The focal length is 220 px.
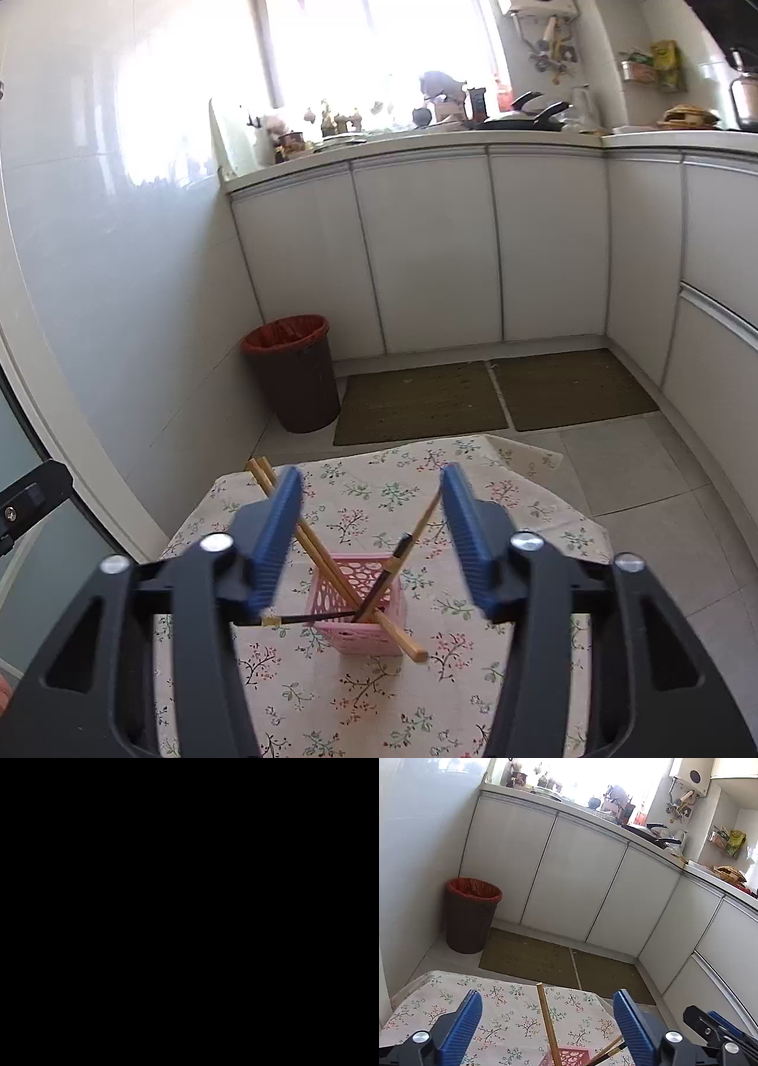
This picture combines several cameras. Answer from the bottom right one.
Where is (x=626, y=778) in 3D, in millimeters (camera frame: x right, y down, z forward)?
(501, -1113, 1542)

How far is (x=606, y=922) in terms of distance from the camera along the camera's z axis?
1281 mm

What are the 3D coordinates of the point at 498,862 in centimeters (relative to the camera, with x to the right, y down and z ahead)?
(-35.3, -25.9, 106.1)

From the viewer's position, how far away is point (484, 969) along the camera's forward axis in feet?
2.939

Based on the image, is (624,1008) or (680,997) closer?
(624,1008)

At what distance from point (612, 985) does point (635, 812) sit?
4.315 feet

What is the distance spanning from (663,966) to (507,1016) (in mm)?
998

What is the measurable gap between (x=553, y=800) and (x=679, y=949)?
3.252 feet

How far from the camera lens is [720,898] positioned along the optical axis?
2.882ft

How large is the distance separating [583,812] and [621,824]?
520 mm

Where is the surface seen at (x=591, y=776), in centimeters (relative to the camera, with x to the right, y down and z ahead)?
(20.1, -108.6, 150.5)

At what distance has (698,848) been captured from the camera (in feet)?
4.738

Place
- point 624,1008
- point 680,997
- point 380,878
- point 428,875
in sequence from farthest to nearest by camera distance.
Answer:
point 680,997 → point 428,875 → point 380,878 → point 624,1008

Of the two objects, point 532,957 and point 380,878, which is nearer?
point 380,878

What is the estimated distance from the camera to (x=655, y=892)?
4.052 ft

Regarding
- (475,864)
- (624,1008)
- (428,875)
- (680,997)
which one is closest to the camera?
(624,1008)

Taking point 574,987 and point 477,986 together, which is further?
point 574,987

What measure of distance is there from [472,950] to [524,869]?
47.7cm

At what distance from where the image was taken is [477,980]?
47.8cm

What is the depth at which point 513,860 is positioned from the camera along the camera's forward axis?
106.8cm

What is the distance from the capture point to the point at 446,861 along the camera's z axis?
2.653 ft

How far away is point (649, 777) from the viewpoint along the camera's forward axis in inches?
60.83

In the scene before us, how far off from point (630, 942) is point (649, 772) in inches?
57.05
